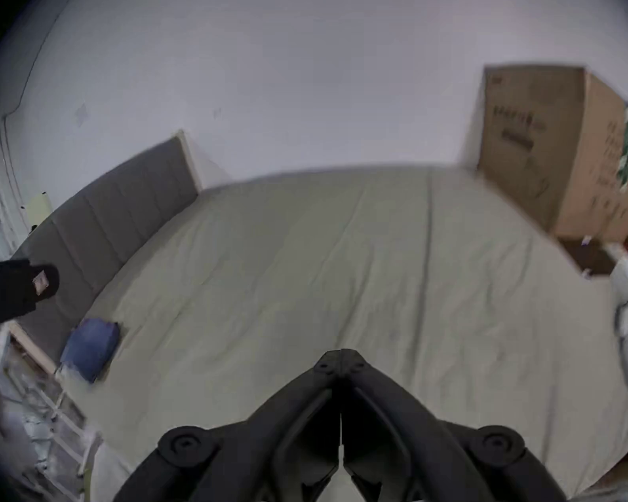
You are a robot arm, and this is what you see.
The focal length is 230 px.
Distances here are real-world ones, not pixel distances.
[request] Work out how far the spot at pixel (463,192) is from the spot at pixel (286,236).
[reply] 61cm
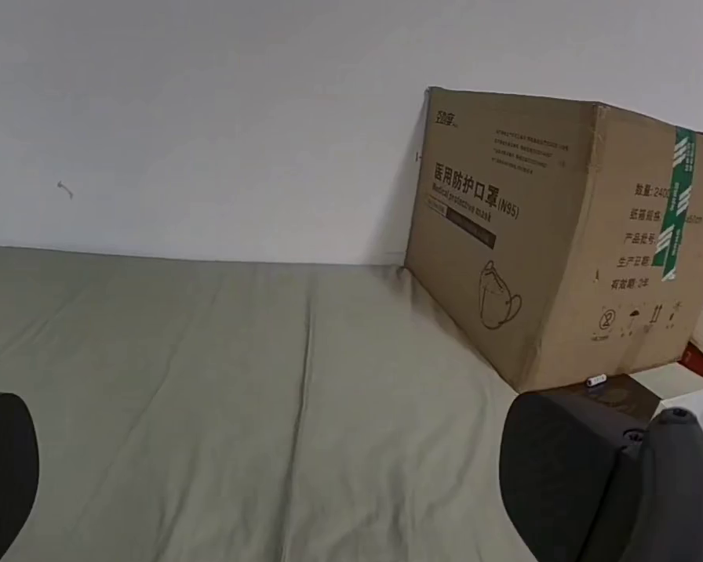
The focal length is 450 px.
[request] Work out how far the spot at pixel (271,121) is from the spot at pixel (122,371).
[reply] 67cm
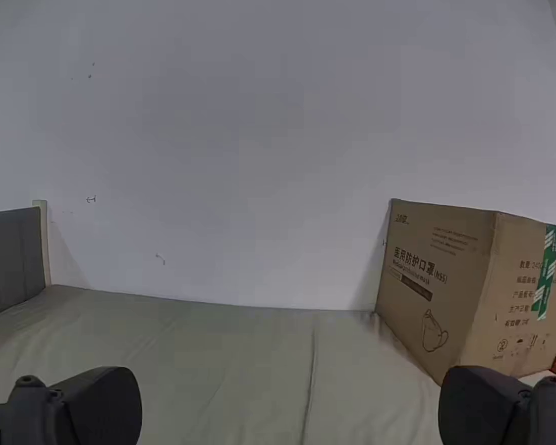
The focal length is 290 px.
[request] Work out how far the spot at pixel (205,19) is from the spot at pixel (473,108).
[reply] 124cm
